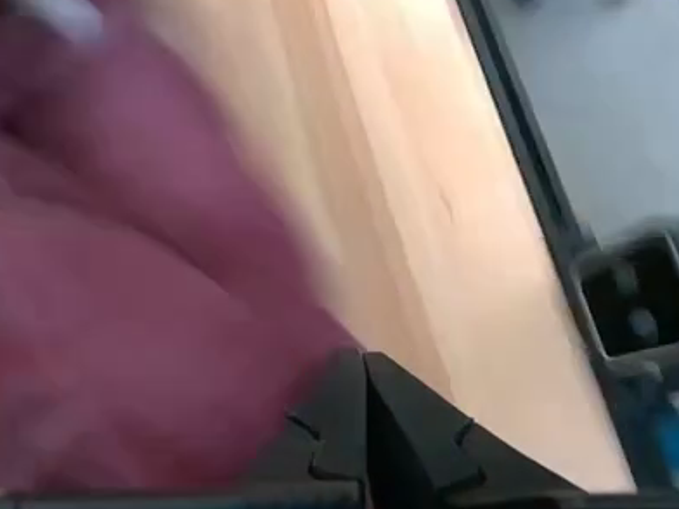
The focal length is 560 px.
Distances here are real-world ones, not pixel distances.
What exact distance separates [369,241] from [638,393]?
0.120 m

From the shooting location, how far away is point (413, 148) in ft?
0.876

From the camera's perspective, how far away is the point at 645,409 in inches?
8.55

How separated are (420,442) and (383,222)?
0.591 feet

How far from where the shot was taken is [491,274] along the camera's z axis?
0.252m

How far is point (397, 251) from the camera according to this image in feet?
0.794

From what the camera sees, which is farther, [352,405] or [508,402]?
[508,402]

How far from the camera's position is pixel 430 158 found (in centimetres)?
26.8

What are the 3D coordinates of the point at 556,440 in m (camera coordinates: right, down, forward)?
(0.089, 0.077, 0.230)

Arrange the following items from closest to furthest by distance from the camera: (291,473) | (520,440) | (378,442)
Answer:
(291,473)
(378,442)
(520,440)

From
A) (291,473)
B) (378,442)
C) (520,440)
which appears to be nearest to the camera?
(291,473)

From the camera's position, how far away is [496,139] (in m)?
0.284

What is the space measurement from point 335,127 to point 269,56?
0.151ft

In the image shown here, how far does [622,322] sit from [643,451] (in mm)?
61

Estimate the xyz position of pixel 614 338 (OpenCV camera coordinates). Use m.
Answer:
(0.106, 0.033, 0.220)

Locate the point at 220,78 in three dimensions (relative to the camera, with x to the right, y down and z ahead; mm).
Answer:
(-53, -78, 251)

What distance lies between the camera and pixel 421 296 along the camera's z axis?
0.237 meters

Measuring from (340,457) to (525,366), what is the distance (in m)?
0.193

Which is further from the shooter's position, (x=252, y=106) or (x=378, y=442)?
(x=252, y=106)

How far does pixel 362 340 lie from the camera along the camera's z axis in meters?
0.221

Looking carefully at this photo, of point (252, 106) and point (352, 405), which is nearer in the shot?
point (352, 405)

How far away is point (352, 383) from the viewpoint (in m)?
0.088

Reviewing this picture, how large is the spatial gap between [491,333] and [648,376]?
0.197 ft
